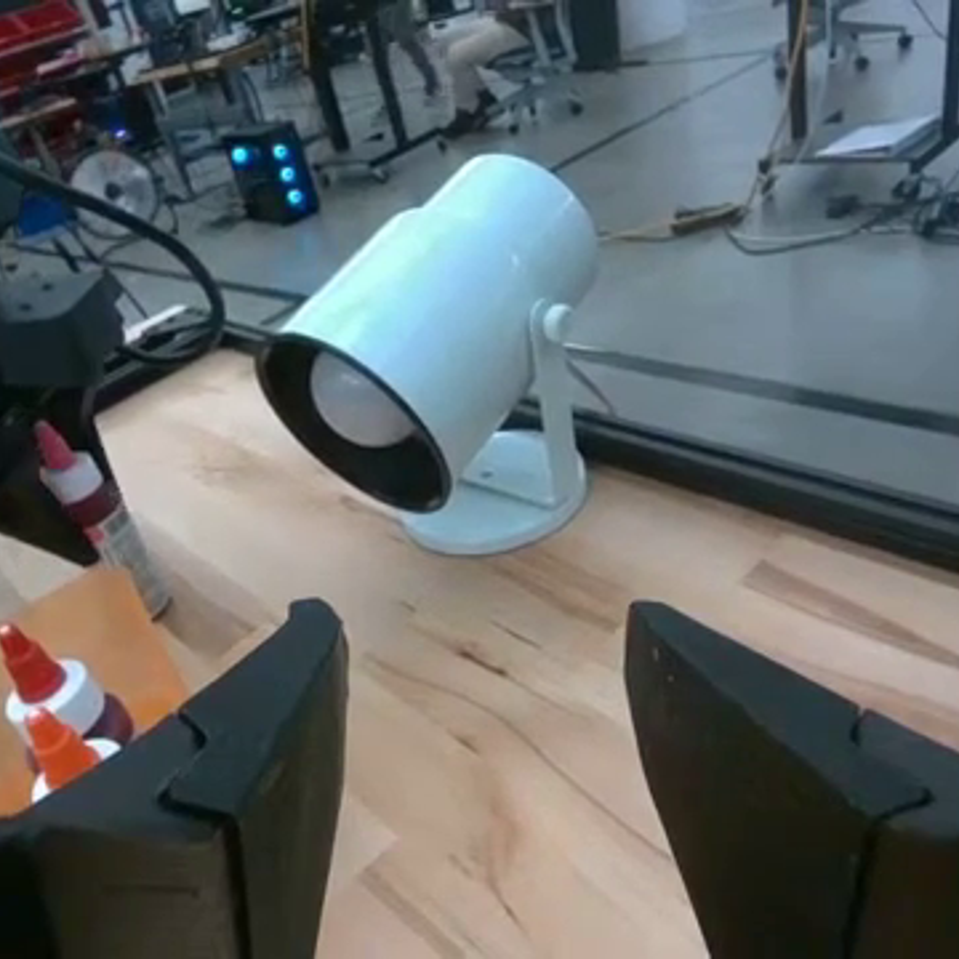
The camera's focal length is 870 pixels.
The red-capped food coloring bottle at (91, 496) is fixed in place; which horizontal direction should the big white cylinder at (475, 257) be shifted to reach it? Left
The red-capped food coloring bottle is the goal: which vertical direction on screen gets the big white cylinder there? Down
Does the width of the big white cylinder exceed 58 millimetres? Yes
